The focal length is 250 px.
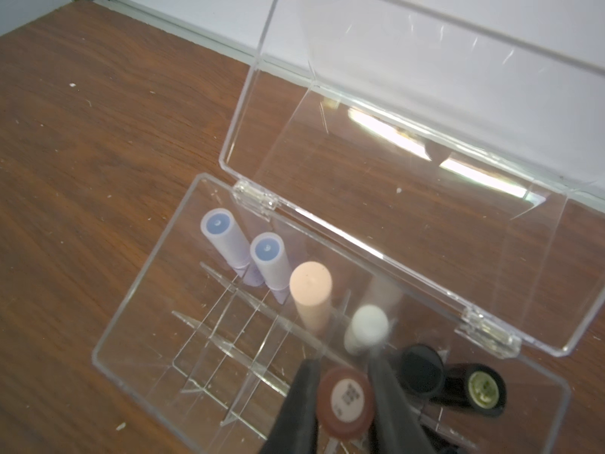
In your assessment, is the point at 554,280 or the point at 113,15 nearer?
the point at 554,280

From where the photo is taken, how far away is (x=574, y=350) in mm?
179

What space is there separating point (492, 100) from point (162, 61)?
0.425 metres

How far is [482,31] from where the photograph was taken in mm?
206

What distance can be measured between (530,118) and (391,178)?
0.478 feet

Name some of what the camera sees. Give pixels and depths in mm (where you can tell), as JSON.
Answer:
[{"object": "raised lid", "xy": [447, 138], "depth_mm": 286}, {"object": "clear organizer", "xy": [141, 354]}, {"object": "lipstick", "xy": [346, 399], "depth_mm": 81}]

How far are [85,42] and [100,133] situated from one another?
192mm

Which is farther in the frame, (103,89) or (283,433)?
(103,89)

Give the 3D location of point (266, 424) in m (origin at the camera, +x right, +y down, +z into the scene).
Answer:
(-0.023, 0.122, 0.171)

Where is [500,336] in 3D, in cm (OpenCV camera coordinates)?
(8.9, 4.6, 10.4)

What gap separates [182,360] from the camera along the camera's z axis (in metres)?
0.194

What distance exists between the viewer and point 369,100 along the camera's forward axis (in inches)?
12.24

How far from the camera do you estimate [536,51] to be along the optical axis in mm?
193

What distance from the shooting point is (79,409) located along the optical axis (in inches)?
7.26

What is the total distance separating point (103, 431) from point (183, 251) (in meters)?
0.120

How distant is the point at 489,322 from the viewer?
10.7cm

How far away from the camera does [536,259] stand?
0.711ft

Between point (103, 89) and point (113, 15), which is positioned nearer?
point (103, 89)
